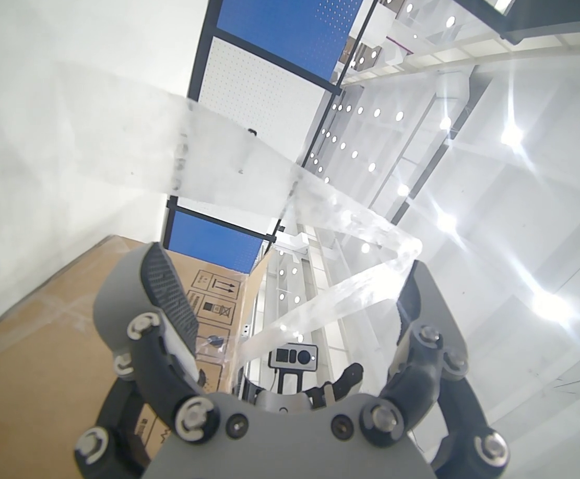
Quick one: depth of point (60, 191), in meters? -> about 0.173 meters
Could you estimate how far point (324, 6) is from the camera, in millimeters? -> about 1751 millimeters
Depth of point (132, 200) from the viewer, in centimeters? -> about 29.1 centimeters
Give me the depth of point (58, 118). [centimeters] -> about 14.9 centimeters
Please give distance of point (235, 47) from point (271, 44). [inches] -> about 10.7 inches
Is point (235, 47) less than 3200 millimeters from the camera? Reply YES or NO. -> YES
